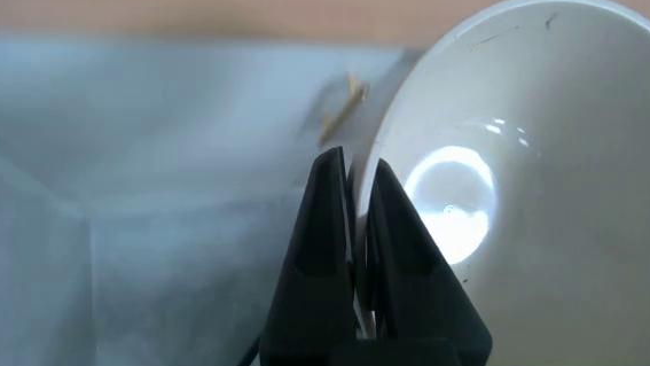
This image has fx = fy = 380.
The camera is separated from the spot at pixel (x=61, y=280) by 64.1 centimetres.
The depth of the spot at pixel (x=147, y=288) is 82.6 centimetres.
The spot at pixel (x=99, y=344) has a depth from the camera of 77.7 centimetres.
